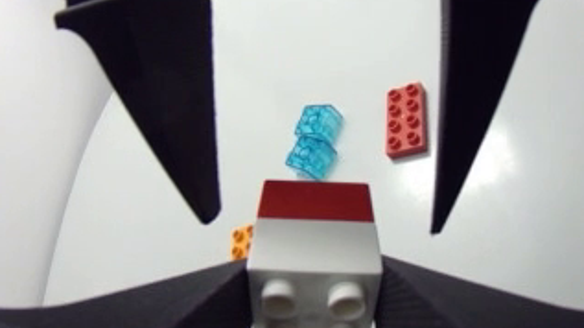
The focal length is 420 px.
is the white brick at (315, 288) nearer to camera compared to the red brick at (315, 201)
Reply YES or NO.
YES
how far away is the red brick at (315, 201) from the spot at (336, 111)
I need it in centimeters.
roughly 26 cm
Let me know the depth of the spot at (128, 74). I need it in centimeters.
11 cm, roughly.
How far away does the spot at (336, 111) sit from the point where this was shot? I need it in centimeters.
Maybe 38 cm.
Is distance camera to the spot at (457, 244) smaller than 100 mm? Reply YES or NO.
NO
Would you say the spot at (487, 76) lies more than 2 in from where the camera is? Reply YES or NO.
YES
